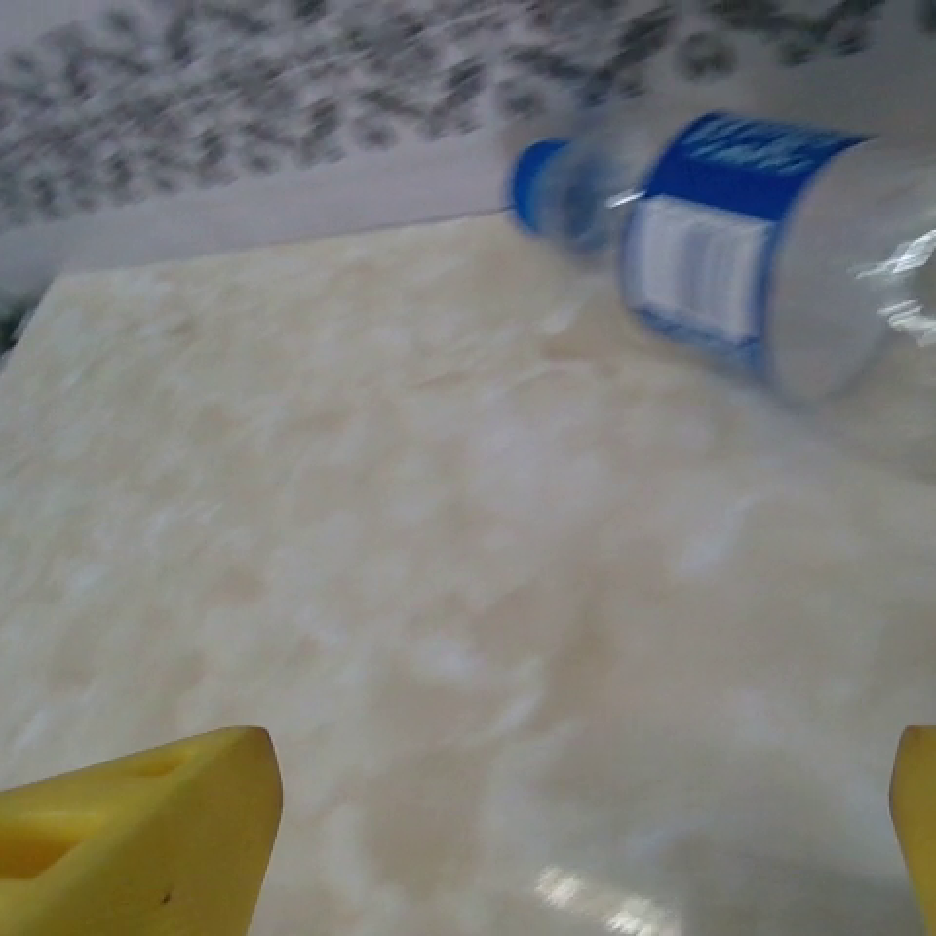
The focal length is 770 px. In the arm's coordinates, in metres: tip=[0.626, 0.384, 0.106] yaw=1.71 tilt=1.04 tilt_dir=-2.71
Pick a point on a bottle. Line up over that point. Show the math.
Bottle: pixel (886, 281)
Going straight down, the gripper lands at: (762, 826)
Error right in the picture ~ 0.048 m
Error up in the picture ~ 0.083 m
Picture right, in the arm's axes = (cos(yaw), sin(yaw)) = (cos(1.71), sin(1.71)) = (-0.139, 0.990)
Picture up, in the arm's axes = (-sin(yaw), cos(yaw)) = (-0.990, -0.139)
Move = error right * picture right + error up * picture up = 0.048 * (-0.139, 0.990) + 0.083 * (-0.990, -0.139) = (-0.089, 0.036) m
Target = tip + move = (0.626, 0.384) + (-0.089, 0.036) = (0.537, 0.420) m
Distance to move = sqrt((-0.089)**2 + 0.036**2) = 0.096 m
Lined up already (within 0.02 m)? 0.096 >= 0.02, so no
